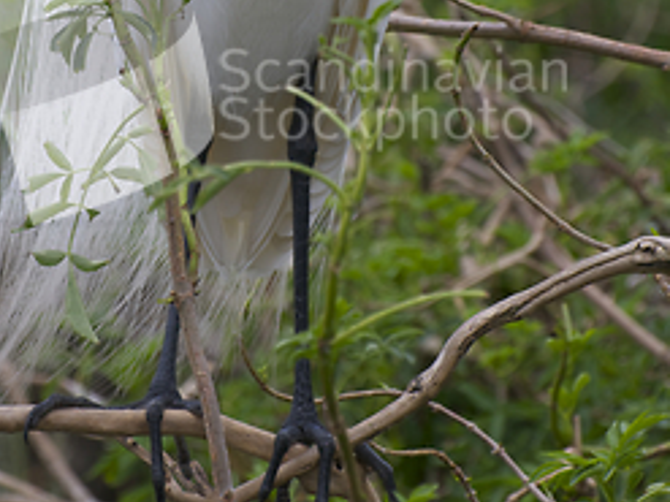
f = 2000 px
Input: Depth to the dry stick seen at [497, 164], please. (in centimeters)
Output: 123.7 cm
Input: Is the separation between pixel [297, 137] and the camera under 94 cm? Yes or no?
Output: no
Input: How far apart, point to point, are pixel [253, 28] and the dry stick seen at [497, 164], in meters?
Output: 0.261 m
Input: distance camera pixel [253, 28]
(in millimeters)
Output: 1434 mm
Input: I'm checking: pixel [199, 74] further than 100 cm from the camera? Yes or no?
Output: yes
